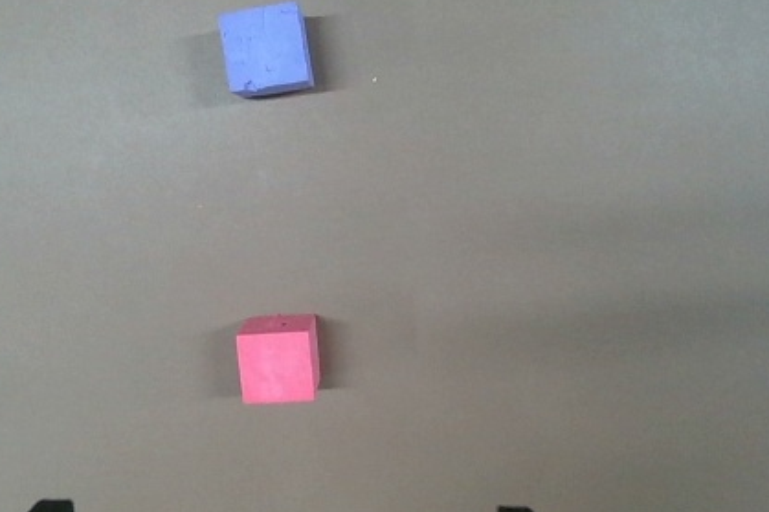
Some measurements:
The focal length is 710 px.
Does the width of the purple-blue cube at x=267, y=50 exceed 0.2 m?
No.
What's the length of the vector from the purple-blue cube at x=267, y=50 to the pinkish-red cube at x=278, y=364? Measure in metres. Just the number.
0.243
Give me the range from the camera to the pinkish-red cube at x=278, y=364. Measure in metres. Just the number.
0.572
